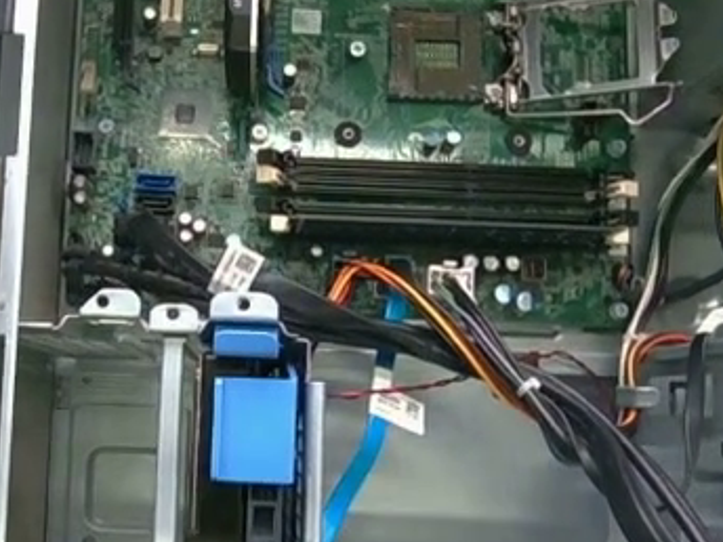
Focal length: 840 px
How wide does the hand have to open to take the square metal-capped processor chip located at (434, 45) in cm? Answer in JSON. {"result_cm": 4.0}
